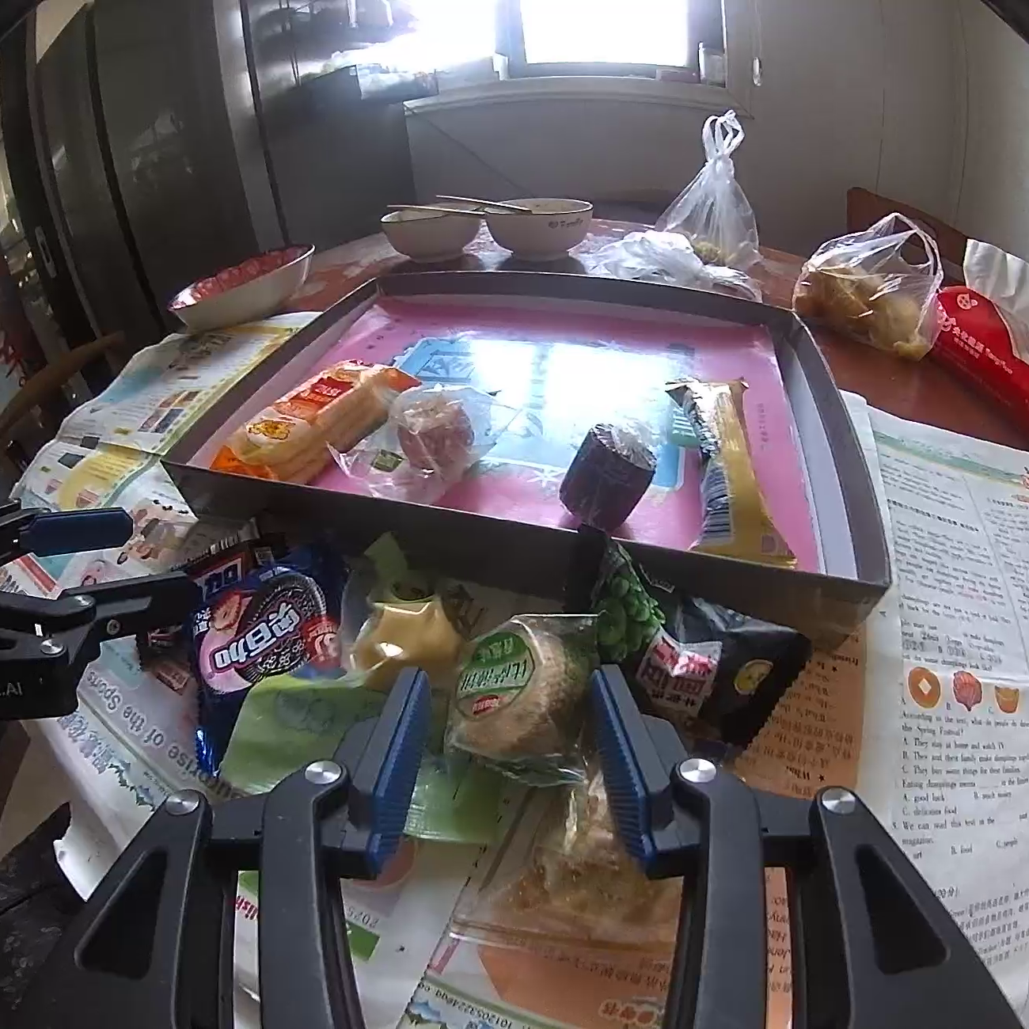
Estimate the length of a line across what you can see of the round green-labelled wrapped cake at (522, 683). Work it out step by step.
Real span: about 4.0 cm
Opposite edges: (512, 776), (531, 615)
Apparent span = sqrt((531 - 512)^2 + (776 - 615)^2) = 162 px
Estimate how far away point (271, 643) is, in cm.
14.0
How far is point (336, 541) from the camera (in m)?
0.17
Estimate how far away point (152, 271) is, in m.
0.80
